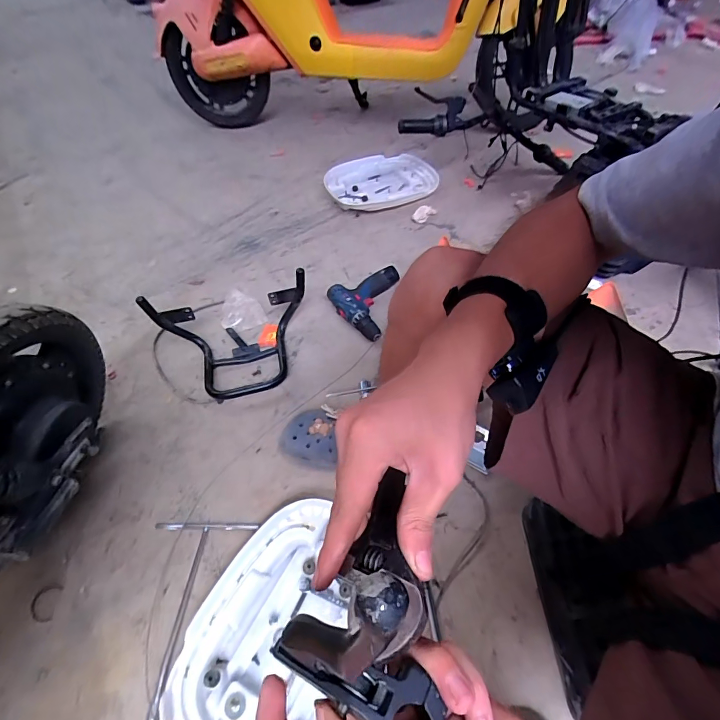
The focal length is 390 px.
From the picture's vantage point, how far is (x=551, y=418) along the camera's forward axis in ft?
1.23

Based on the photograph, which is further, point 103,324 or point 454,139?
point 454,139

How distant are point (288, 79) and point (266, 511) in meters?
1.98

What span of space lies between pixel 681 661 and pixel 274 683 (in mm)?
321

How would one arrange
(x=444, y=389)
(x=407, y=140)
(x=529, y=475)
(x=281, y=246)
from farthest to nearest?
(x=407, y=140), (x=281, y=246), (x=529, y=475), (x=444, y=389)

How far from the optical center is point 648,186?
0.27 meters

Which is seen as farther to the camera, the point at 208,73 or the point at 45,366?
the point at 208,73

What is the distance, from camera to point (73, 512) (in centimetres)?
70.2

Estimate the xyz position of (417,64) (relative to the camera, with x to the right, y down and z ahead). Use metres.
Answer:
(0.210, -1.056, 1.431)

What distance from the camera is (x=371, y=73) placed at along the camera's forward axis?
1.48 metres

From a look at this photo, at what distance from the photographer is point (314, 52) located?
1.41 metres

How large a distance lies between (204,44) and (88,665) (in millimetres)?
1706

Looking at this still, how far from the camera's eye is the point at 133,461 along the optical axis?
759 mm

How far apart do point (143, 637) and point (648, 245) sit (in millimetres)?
789

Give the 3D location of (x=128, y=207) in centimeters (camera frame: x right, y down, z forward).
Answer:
(-72.6, -47.5, 127.8)

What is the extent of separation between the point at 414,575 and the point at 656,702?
25.9 centimetres

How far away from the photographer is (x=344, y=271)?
3.504 ft

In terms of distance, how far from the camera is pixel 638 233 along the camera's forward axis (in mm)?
284

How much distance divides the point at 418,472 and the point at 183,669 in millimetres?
558

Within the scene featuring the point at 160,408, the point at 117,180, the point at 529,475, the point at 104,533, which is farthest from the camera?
the point at 117,180

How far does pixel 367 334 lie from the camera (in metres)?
0.91

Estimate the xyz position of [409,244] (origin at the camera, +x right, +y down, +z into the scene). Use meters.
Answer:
(0.146, -0.334, 1.148)

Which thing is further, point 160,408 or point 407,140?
point 407,140
